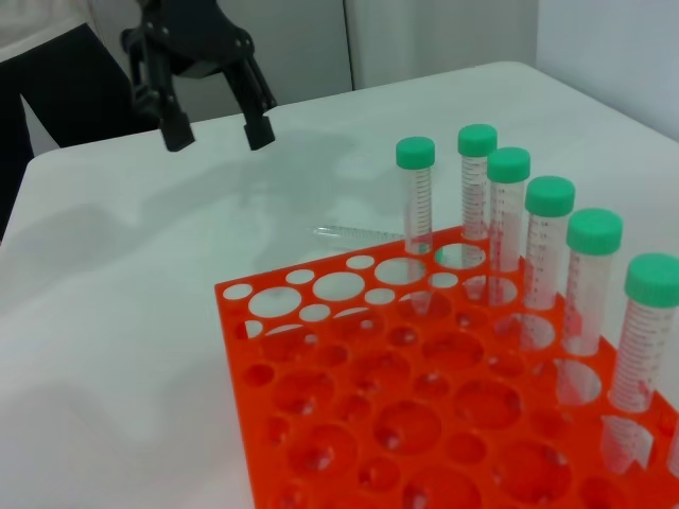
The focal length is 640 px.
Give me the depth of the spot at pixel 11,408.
39.5cm
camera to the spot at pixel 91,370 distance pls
41.8cm
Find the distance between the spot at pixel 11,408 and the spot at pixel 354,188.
33.4cm
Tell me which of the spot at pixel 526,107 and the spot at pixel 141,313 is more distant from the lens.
the spot at pixel 526,107
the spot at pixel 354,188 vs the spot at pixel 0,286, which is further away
the spot at pixel 354,188
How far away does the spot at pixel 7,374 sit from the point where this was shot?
42.1cm
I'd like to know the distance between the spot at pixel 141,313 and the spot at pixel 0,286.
13.2cm
